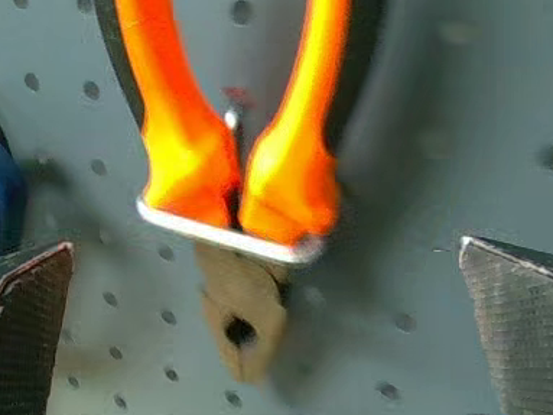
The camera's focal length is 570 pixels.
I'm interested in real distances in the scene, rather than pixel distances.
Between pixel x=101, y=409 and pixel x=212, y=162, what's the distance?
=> Straight-line distance, pixel x=101, y=409 to pixel x=212, y=162: 6.1 in.
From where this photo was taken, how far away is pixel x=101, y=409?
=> From where the picture was taken, pixel x=101, y=409 is about 9.2 in away.
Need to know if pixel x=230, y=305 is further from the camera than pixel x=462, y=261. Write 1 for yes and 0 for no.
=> 1
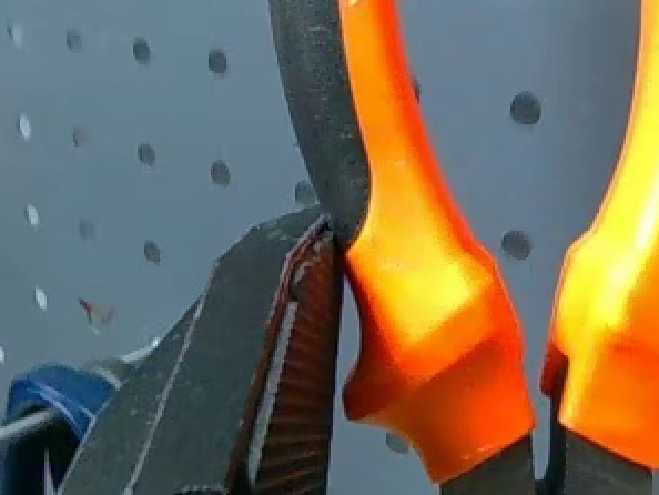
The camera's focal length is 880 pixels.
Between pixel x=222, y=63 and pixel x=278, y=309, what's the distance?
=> Straight-line distance, pixel x=222, y=63 to pixel x=278, y=309: 5.2 in.
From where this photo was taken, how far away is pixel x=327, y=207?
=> From where the picture was taken, pixel x=327, y=207 is about 3.4 in away.
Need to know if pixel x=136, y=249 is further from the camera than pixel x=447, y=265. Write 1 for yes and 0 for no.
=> 1
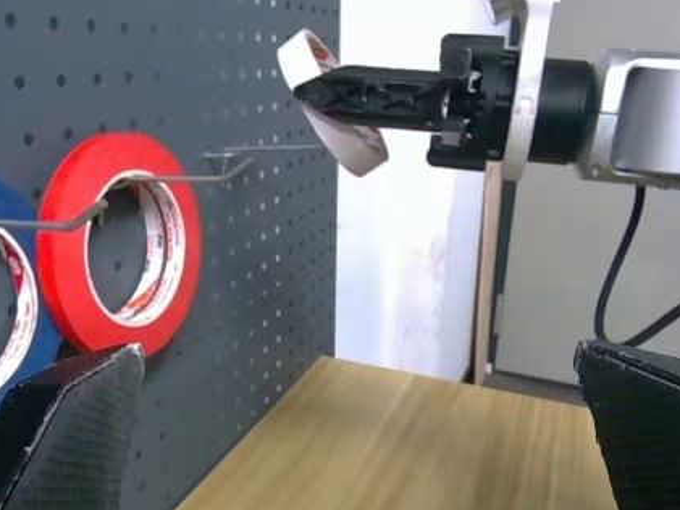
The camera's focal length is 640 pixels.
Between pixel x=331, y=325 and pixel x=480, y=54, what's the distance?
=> Straight-line distance, pixel x=331, y=325 to pixel x=480, y=54: 16.1 in.
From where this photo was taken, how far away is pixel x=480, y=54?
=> From where the picture was taken, pixel x=480, y=54 is about 11.4 in away.
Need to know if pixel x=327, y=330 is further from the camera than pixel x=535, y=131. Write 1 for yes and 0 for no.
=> 1
